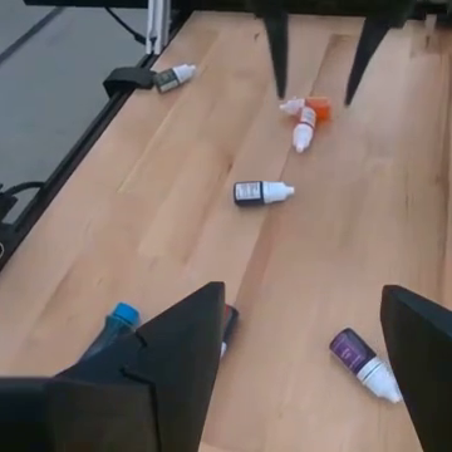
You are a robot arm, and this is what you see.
Determine whether the purple vial at column 364, row 358 must move left or right to become horizontally centred in the image. left
For the black vial at column 261, row 192 to end up at the purple vial at column 364, row 358, does it shift right or left? right
With respect to the black vial at column 261, row 192, does the purple vial at column 364, row 358 appear down or up in the frame? down
Does a forward translation of 4.1cm leave the gripper's fingertips short of the point level with the purple vial at column 364, row 358? Reply YES or NO. YES
